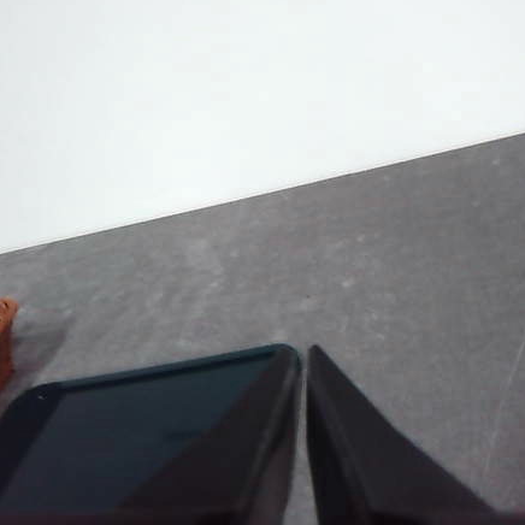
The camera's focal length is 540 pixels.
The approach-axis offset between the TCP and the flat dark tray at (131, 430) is 9.1 in.
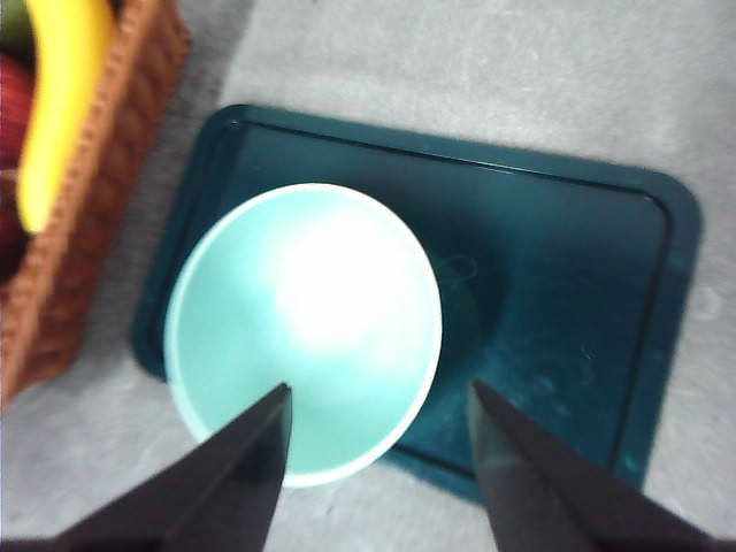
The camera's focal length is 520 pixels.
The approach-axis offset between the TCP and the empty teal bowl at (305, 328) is 5.3 in.
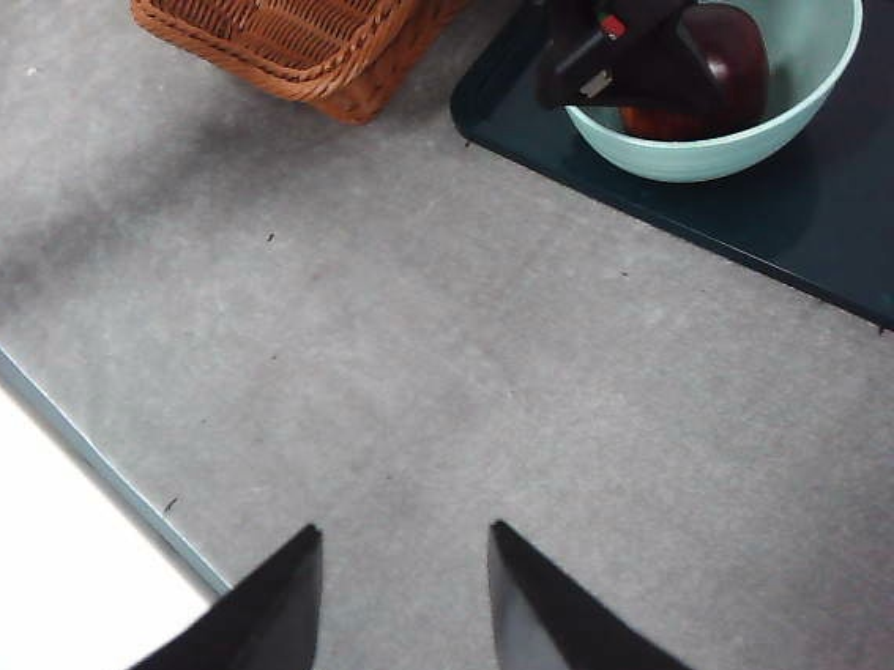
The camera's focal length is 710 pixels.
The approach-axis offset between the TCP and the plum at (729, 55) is 8.2 in.
